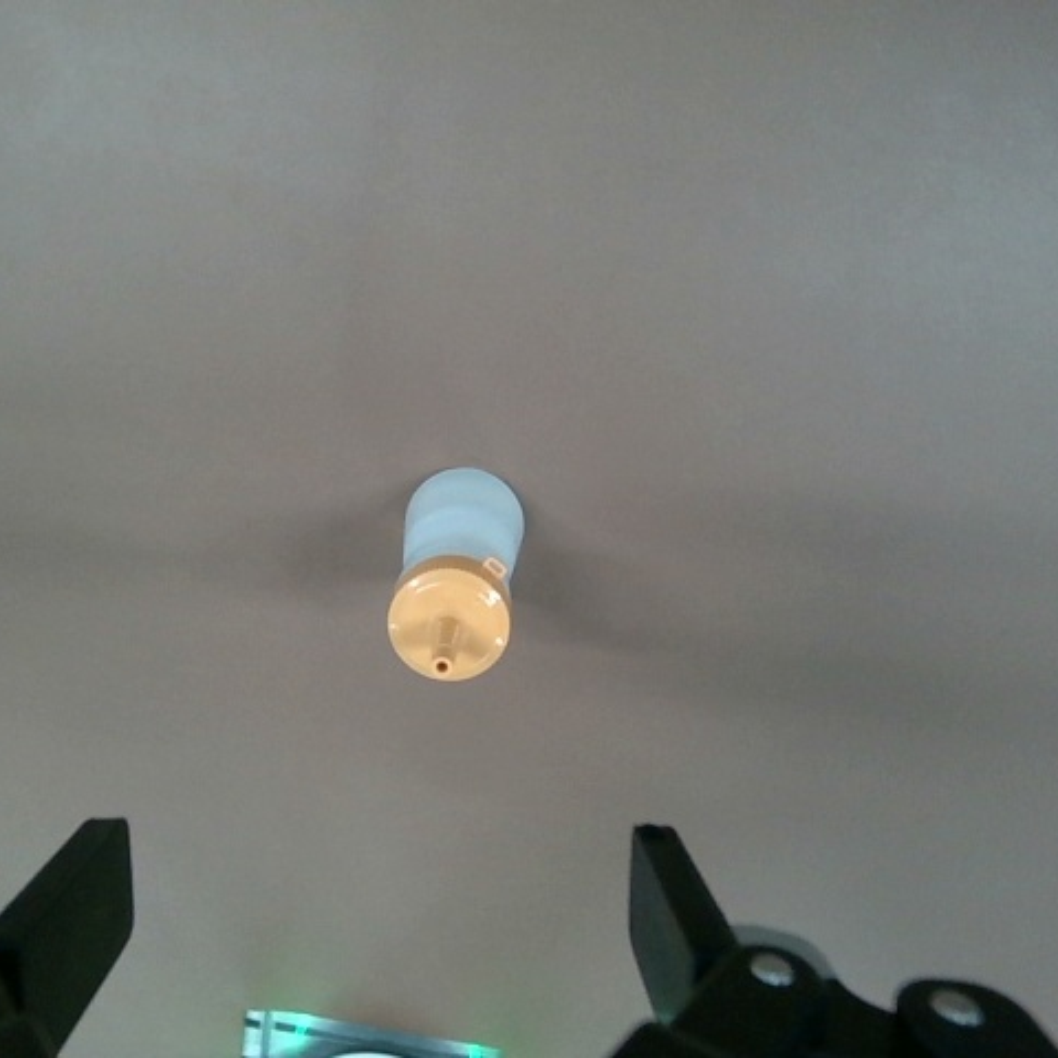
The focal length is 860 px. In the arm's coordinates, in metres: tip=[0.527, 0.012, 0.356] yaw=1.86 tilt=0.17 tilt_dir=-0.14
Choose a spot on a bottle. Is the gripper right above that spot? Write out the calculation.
Bottle: at (459, 574)
Where the gripper would land: (460, 479)
Error right in the image ≈ 0.004 m
Error up in the image ≈ -0.014 m
Image right, in the arm's axes = (cos(yaw), sin(yaw)) = (cos(1.86), sin(1.86)) = (-0.285, 0.958)
Image up, in the arm's axes = (-sin(yaw), cos(yaw)) = (-0.958, -0.285)
Move = error right · image right + error up · image up = 0.004 · (-0.285, 0.958) + (-0.014) · (-0.958, -0.285) = (0.012, 0.008) m
New position = tip + move = (0.527, 0.012) + (0.012, 0.008) = (0.539, 0.020) m
Distance to move = √(0.012² + 0.008²) = 0.014 m
Lined up (within 0.02 m)? 0.014 < 0.02, so yes
